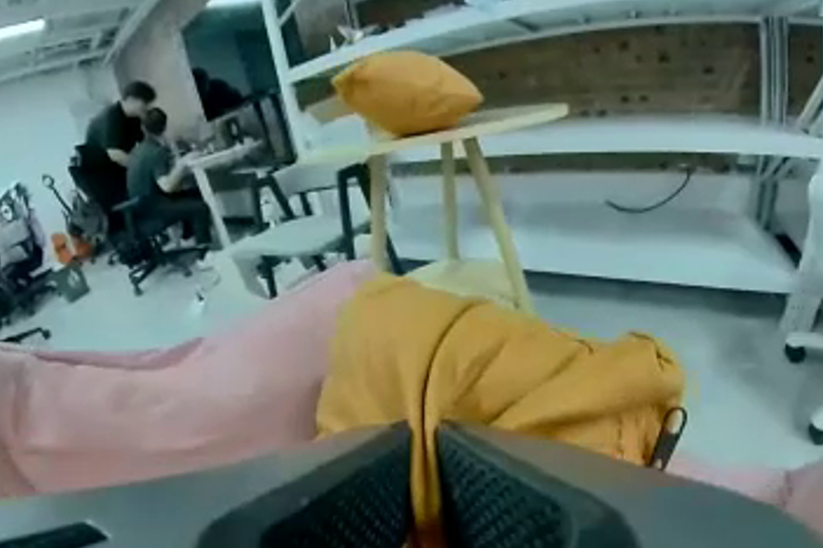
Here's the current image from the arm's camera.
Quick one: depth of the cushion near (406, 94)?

Depth: 45.1 cm.

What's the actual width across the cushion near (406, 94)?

Probably around 11.6 cm.

